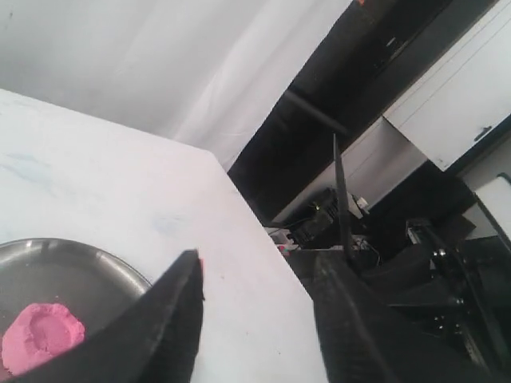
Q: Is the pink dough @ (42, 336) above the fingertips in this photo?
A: Nope.
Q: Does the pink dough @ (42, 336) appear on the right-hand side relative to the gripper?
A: nope
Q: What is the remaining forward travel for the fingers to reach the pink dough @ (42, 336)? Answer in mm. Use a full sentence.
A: Projected onto the approach axis, the distance from the fingertips to the pink dough @ (42, 336) comes to 179 millimetres.
